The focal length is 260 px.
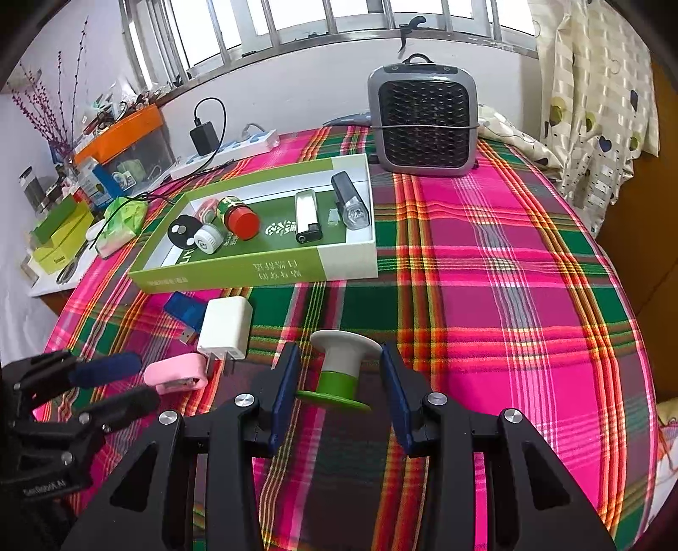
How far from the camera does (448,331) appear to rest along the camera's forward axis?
0.488ft

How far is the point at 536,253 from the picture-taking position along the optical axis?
173 mm

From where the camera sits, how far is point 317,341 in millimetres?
115

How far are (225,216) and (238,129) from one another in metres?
0.52

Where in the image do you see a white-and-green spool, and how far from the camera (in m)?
[341, 369], 0.105 m

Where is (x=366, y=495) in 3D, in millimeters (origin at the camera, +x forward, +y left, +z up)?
(97, -14, -105)

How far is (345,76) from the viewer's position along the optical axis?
1.565 feet

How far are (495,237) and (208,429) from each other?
0.23m

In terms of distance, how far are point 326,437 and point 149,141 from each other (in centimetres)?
78.9

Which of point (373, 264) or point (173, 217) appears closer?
point (373, 264)

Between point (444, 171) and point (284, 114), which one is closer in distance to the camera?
point (444, 171)

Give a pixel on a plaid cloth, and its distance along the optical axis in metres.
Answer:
[487, 263], 0.175 metres

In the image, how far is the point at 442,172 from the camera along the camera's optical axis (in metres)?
0.26

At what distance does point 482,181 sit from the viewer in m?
0.26

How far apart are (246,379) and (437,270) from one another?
0.499 feet

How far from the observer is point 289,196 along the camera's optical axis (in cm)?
28.2

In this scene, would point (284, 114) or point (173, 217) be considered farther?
point (284, 114)

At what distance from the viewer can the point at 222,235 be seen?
0.24m

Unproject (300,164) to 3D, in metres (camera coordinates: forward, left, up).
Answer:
(0.264, 0.041, 0.131)
